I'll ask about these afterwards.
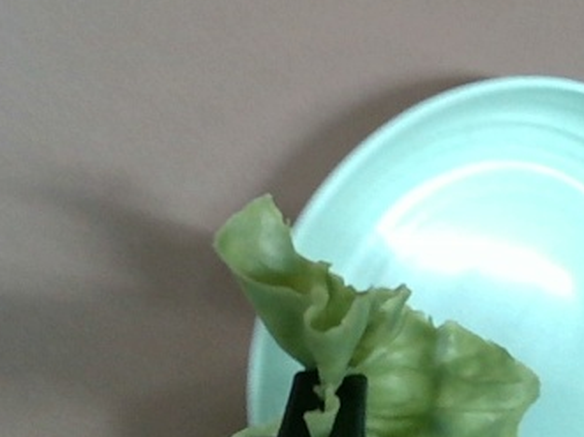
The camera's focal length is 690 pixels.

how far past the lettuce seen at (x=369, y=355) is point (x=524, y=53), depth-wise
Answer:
Depth difference is 8.8cm.
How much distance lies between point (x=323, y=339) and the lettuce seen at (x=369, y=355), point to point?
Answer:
Roughly 1.5cm in a straight line.
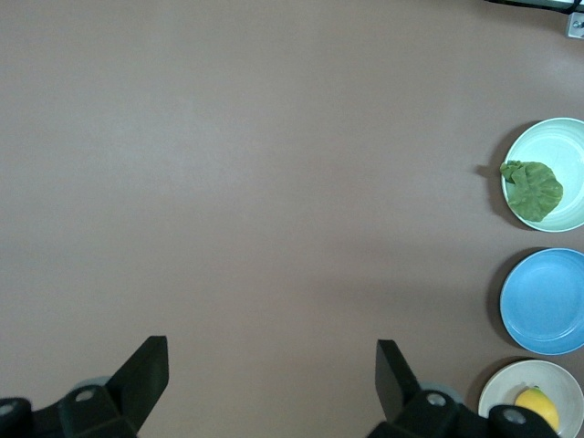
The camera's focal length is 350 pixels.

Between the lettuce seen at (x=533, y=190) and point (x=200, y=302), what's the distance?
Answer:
62.6cm or so.
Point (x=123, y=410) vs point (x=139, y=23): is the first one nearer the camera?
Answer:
yep
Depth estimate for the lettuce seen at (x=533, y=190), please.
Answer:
The depth is 61.9cm.
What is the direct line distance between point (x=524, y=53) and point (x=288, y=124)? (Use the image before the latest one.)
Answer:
roughly 9.5cm
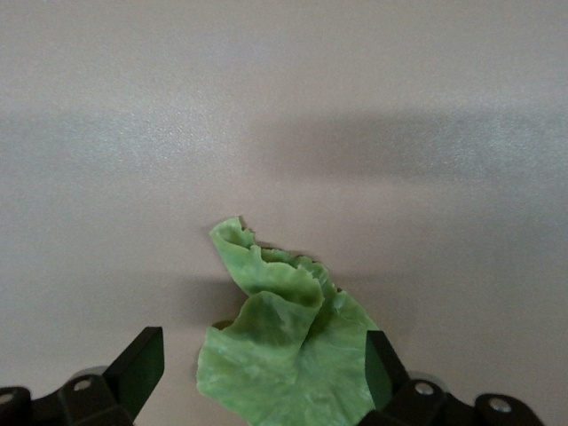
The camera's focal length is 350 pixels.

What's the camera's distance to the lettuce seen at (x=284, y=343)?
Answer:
Close to 17.8cm.
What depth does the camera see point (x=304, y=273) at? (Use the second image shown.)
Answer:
Maybe 63.9cm.
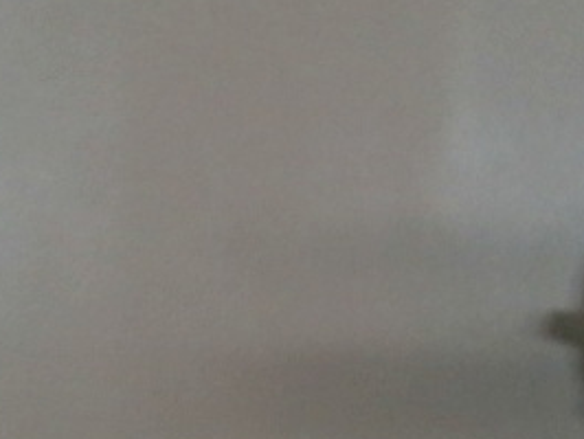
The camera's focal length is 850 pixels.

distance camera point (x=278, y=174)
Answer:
It's about 48.9cm away.
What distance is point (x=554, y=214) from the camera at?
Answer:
Roughly 51.4cm.
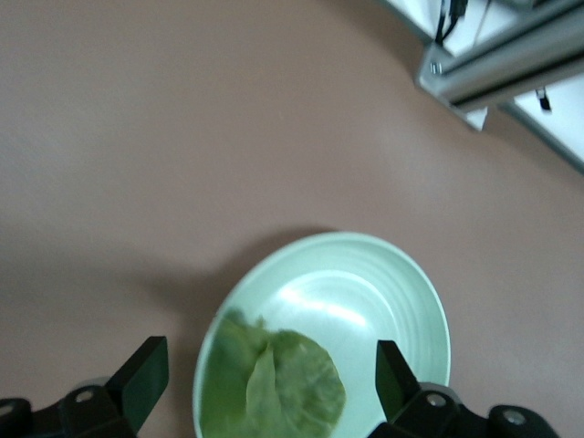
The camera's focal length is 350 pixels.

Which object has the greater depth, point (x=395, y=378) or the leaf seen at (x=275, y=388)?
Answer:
My answer is the leaf seen at (x=275, y=388).
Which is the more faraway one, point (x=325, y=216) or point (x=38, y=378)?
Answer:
Looks like point (x=325, y=216).
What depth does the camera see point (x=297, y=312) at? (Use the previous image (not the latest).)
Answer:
Estimated at 49.1cm.
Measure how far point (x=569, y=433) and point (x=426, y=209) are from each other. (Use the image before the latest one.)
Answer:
About 15.8cm, straight-line.
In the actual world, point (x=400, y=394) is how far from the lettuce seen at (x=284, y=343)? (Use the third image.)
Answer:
Roughly 8.4cm in a straight line.
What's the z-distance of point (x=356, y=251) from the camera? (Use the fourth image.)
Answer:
Maybe 49.6cm.
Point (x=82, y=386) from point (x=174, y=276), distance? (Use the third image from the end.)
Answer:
Around 8.7cm.
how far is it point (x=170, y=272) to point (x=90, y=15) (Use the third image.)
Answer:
Approximately 13.1cm.
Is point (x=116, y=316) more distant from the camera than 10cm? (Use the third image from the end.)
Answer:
yep
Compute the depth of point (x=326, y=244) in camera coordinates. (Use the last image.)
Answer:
Depth: 24.2cm.
